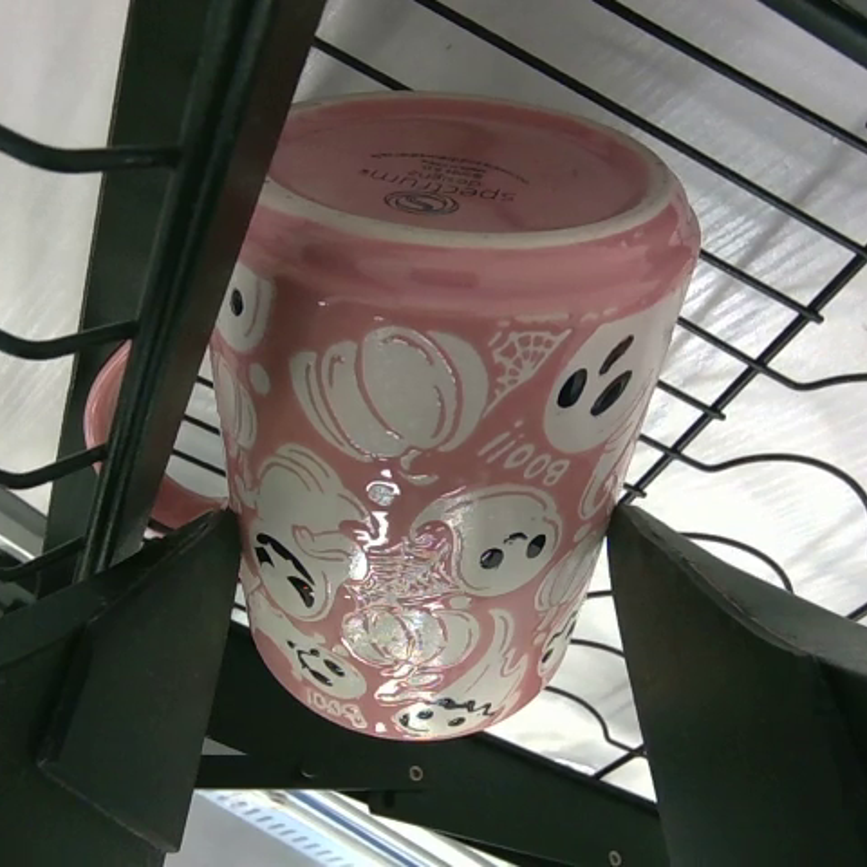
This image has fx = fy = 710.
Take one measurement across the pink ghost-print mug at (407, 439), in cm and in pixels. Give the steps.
Actual span ≈ 12.4 cm
Edges: (316, 712), (519, 106)
Span in pixels = √((519 − 316)² + (712 − 106)²) = 639 px
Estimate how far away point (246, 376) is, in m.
0.103
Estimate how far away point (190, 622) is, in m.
0.115
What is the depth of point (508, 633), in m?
0.128
